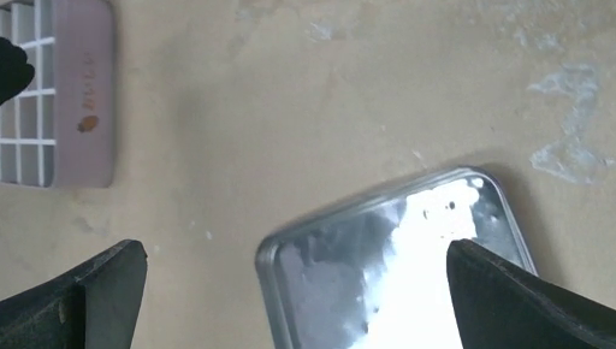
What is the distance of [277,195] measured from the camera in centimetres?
37.7

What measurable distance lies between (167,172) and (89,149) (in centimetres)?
8.7

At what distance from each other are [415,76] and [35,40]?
369 mm

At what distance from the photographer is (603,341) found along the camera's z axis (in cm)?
7.6

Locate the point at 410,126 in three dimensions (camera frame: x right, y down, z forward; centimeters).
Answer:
(6.1, -2.8, 31.3)

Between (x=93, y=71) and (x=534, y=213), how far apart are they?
1.298 feet

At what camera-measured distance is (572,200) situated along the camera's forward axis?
0.852 ft

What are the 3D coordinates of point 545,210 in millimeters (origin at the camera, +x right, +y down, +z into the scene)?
(122, 18, 268)

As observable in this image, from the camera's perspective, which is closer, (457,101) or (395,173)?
(457,101)

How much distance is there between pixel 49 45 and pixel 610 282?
477mm

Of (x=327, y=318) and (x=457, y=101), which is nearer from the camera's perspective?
(x=457, y=101)

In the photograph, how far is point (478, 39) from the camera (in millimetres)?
288

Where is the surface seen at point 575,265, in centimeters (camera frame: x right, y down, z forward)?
(13.3, 4.5, 25.9)

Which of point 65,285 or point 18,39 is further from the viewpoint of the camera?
point 18,39

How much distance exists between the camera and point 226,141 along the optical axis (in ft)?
1.337

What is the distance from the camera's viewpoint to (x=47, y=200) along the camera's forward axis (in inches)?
23.04

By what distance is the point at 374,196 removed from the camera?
323 mm

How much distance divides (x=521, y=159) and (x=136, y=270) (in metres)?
0.210

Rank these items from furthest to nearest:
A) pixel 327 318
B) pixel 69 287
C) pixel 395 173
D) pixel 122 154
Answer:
pixel 122 154, pixel 327 318, pixel 395 173, pixel 69 287

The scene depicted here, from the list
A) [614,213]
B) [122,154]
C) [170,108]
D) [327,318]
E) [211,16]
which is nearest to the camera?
[614,213]

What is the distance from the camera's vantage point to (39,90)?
484 mm

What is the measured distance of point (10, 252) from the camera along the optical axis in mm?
652

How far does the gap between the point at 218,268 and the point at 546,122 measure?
0.872ft
